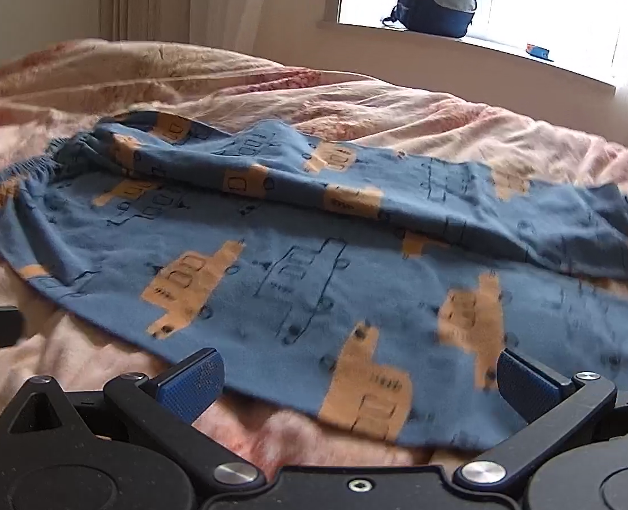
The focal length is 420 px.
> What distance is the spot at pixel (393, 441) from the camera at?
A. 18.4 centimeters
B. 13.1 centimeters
A
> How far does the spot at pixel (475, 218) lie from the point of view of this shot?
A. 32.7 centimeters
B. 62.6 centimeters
A
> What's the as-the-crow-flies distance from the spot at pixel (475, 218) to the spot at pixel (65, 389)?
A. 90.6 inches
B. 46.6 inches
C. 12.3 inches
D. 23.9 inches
C
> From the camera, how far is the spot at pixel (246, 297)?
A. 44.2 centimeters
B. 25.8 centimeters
B
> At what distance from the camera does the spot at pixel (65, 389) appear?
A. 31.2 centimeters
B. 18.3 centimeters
B
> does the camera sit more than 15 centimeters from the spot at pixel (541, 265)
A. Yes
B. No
A
